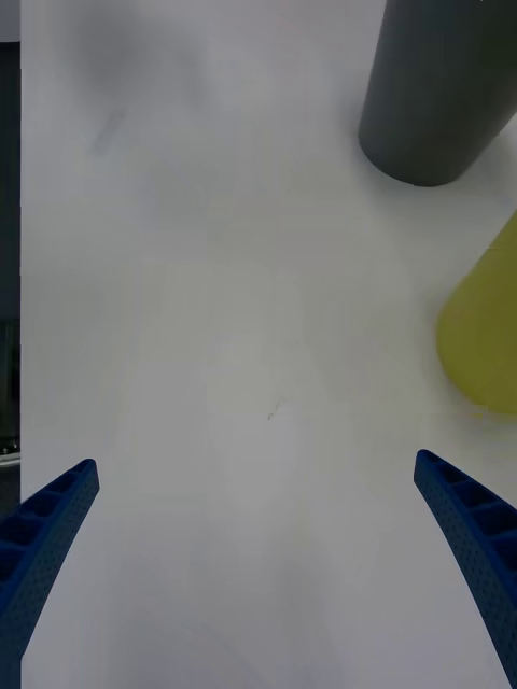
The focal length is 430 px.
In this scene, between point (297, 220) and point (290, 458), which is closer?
point (290, 458)

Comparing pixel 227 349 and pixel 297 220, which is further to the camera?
pixel 297 220

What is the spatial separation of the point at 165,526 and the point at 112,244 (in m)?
0.280

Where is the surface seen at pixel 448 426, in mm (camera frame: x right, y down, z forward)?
(193, 78, 418)

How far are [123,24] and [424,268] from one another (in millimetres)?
513

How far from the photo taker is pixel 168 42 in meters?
0.565

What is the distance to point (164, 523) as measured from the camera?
0.349 m

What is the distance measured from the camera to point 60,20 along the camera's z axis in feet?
1.789

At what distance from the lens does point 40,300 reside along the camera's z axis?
1.318 feet

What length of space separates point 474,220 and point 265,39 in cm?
38.9

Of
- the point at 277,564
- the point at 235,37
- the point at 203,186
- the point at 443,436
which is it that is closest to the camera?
the point at 277,564

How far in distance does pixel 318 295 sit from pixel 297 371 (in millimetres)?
90

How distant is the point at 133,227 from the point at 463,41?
1.136 ft

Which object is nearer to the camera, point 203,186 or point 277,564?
point 277,564

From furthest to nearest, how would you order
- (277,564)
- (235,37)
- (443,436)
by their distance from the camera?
(235,37) > (443,436) > (277,564)

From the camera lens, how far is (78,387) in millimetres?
378

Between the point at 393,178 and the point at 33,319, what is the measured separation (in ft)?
1.436

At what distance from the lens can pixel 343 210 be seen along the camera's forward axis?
49.5 centimetres

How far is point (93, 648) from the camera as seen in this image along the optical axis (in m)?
0.310

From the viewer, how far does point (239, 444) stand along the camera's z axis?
1.259 feet

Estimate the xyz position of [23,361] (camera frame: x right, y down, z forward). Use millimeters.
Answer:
(-207, 12, 378)

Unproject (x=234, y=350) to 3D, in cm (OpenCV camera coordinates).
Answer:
(-1.9, 0.3, 41.5)

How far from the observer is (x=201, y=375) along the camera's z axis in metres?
0.401
